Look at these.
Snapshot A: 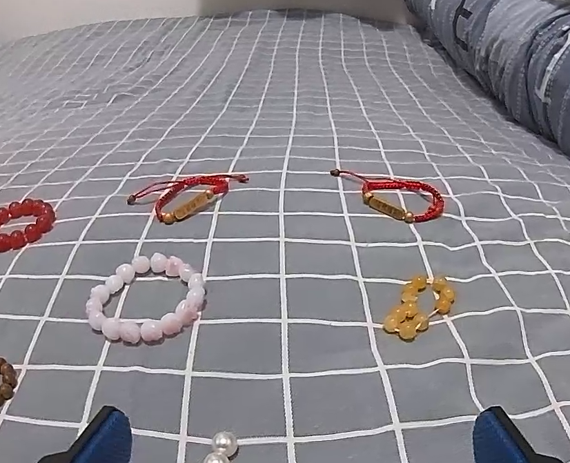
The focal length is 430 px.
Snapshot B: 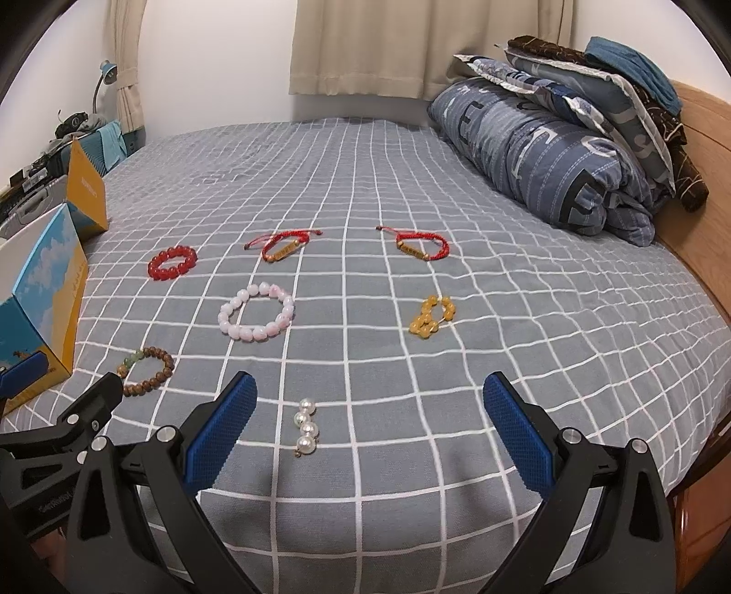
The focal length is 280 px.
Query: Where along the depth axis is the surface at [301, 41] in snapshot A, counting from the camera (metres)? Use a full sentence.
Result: The distance between the lens and the surface at [301, 41] in snapshot A is 0.940 meters.
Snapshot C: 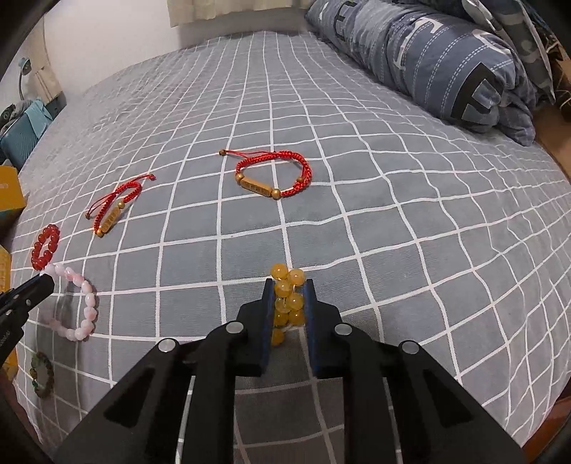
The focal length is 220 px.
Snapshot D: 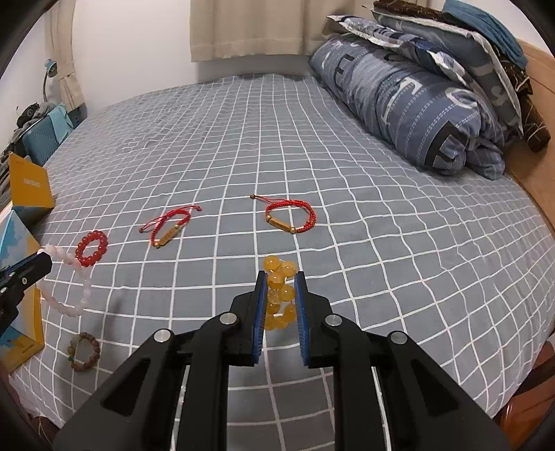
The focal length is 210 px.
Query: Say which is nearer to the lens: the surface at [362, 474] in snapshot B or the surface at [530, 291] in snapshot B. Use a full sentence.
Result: Weighing the surface at [362, 474] in snapshot B against the surface at [530, 291] in snapshot B for camera distance, the nearer is the surface at [362, 474] in snapshot B.
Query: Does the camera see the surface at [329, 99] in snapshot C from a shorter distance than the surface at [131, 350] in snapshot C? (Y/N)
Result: N
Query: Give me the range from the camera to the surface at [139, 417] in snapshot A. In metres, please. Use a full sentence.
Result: The camera sees the surface at [139, 417] in snapshot A at a depth of 0.179 meters.
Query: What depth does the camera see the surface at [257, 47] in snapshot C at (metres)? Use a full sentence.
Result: By my estimate, the surface at [257, 47] in snapshot C is 0.575 meters from the camera.
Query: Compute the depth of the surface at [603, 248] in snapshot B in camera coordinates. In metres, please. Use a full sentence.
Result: The camera's distance to the surface at [603, 248] in snapshot B comes out to 0.408 meters.
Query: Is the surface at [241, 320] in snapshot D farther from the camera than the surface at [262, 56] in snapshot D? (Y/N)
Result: N
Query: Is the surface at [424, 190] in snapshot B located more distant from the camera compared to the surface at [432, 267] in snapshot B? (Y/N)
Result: Y
